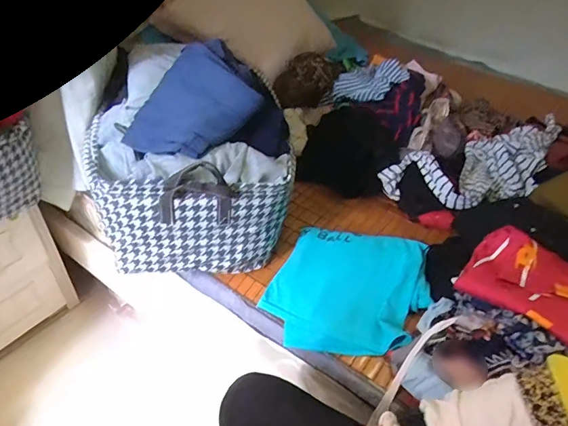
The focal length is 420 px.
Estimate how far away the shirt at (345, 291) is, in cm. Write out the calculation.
Endpoints: (257, 301), (433, 301)
True size ≈ 29.8 cm
Apparent size = 433 - 257 = 176 px
Depth = focal length × true size / apparent size = 420 × 29.8 / 176 = 71.1 cm
